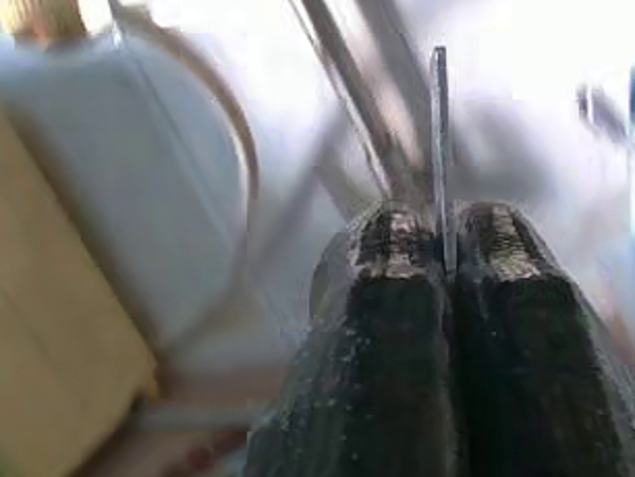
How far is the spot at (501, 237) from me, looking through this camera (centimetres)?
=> 8.5 centimetres
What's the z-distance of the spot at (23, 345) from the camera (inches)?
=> 23.0 inches
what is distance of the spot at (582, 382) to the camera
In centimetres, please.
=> 6.4 centimetres
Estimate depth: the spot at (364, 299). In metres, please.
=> 0.071 metres
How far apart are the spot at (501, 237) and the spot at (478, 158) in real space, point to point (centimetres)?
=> 40.5 centimetres
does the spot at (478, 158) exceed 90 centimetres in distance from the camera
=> no
